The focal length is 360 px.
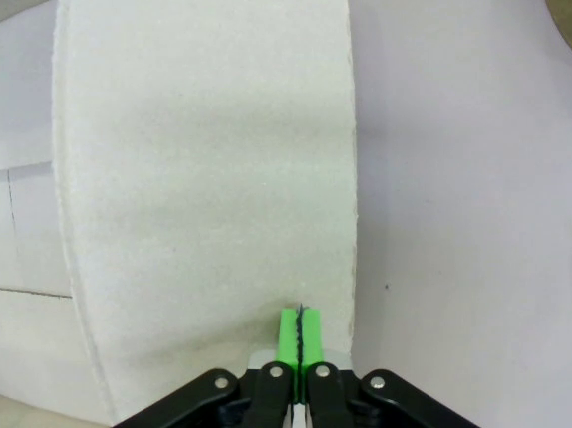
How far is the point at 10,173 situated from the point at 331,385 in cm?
25.6

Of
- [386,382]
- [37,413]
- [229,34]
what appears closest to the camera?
[386,382]

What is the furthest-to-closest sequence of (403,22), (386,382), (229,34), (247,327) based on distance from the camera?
1. (403,22)
2. (247,327)
3. (229,34)
4. (386,382)

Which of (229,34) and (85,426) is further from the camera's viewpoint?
(85,426)

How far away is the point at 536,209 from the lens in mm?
204

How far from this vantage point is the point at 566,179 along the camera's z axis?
0.199m

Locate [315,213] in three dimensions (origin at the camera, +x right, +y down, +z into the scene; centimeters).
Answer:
(1.2, 0.0, 15.0)

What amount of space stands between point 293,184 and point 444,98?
0.121 m

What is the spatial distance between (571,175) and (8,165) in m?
0.412

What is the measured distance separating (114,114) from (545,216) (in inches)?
10.52

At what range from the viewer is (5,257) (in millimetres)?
216

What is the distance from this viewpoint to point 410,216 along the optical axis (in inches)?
8.15

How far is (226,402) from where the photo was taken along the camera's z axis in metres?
0.092

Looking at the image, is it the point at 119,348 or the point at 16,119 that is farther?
the point at 16,119

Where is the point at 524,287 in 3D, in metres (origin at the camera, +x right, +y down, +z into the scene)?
(0.173, 0.050, 0.213)

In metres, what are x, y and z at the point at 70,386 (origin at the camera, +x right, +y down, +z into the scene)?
(-0.180, 0.142, 0.233)

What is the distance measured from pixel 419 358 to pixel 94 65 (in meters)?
0.258

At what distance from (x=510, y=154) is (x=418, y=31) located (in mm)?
99

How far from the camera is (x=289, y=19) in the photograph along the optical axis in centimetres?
13.5

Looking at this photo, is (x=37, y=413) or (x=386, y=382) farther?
(x=37, y=413)

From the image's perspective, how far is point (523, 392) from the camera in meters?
0.228

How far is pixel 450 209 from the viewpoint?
0.675 feet

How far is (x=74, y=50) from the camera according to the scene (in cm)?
12.3
